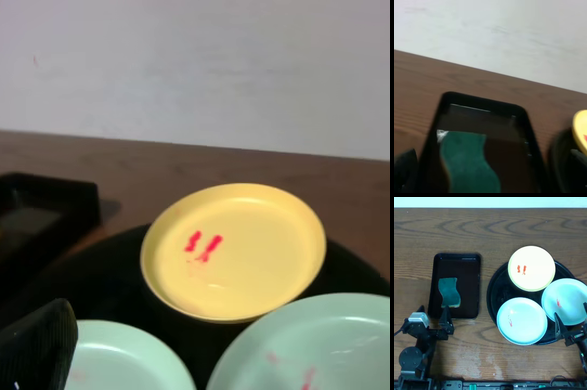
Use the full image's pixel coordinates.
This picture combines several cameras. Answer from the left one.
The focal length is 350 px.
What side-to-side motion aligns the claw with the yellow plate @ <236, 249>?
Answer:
0.003 meters left.
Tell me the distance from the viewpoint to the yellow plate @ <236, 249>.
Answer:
0.367 meters.
